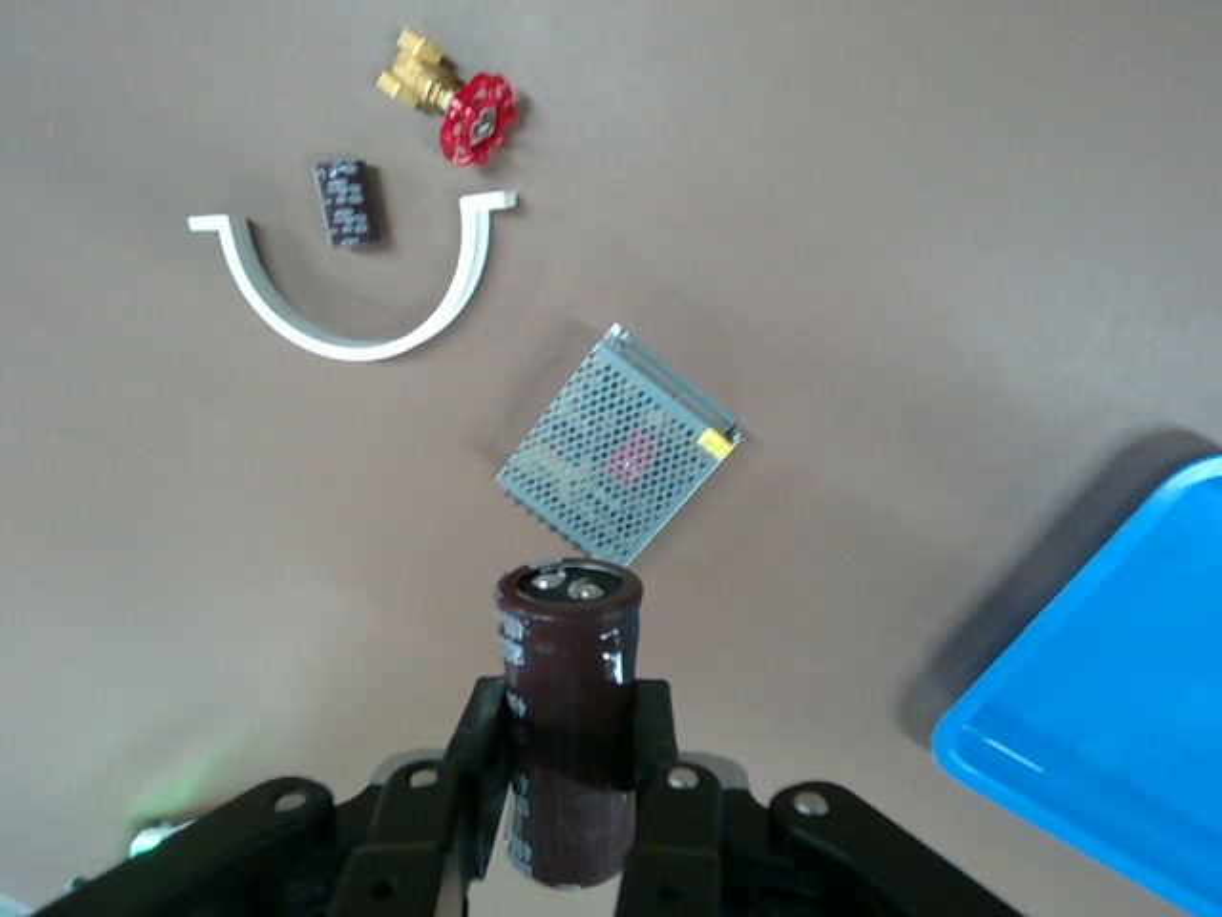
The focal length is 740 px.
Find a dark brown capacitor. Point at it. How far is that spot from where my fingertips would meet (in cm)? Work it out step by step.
Where the fingertips would meet: pixel (570, 746), depth ≈ 16.4 cm
Dark brown capacitor: pixel (569, 660), depth ≈ 13.8 cm
Forward = object depth − fingertip depth = 13.8 − 16.4 = -2.6 cm
Right of the fingertips ≈ 0.2 cm
Down from the fingertips ≈ -2.6 cm
Distance = √(forward² + right² + down²) = √((-2.6)² + 0.2² + (-2.6)²) = 3.7 cm
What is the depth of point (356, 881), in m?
0.087
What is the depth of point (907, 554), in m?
0.475
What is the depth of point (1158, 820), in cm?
51.1
